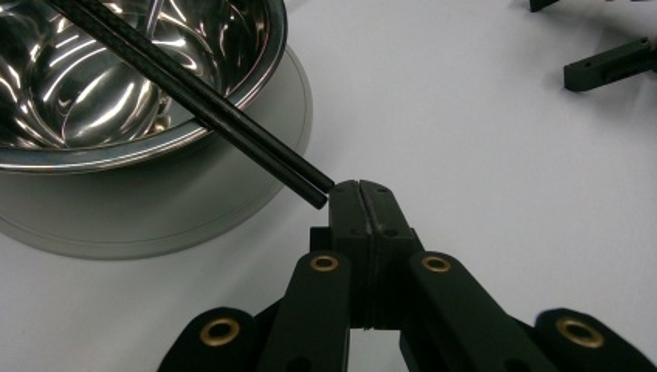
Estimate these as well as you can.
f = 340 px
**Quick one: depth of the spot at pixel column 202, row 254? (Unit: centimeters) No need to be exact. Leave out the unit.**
14

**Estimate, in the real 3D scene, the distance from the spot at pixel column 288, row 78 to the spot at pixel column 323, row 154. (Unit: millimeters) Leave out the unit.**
50

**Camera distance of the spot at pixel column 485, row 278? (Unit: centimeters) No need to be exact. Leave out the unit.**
15

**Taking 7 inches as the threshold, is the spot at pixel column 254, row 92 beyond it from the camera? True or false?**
False.

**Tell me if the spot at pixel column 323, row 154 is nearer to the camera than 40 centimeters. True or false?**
True.

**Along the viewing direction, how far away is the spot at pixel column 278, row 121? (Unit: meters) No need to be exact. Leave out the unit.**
0.17

